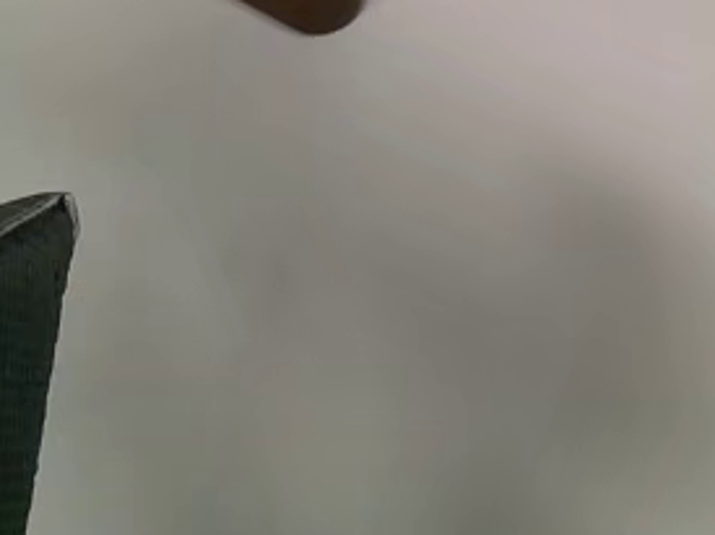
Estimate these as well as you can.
how far is it point column 399, row 401 to point column 383, row 97
Report lengths in metres. A rough figure will do. Tell me briefly. Answer: Estimated: 0.06 m.
how far is it point column 367, row 175 to point column 451, row 427
Report lengths in metres. A rough figure will do. Tell me briefly. Answer: Estimated: 0.05 m.
how far is it point column 391, row 154 to point column 560, row 364
Report lengths in metres. A rough figure will do. Tell me briefly. Answer: Estimated: 0.05 m.
I need to know: is point column 367, row 175 over 0.4 m from the camera? True or false? Answer: false
What's the camera's distance to point column 560, row 364 in metres? A rough figure will do. Answer in a sentence. Answer: It's roughly 0.16 m from the lens.
